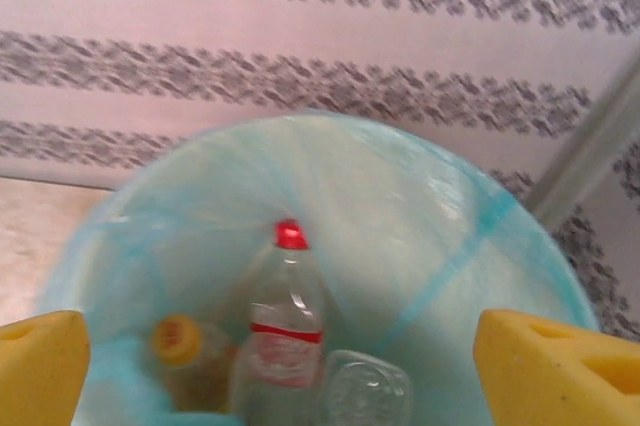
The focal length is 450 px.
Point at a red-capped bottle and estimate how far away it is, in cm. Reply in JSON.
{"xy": [276, 370], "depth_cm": 30.7}
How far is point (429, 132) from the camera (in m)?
0.523
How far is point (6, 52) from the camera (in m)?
0.495
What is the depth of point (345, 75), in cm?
47.7
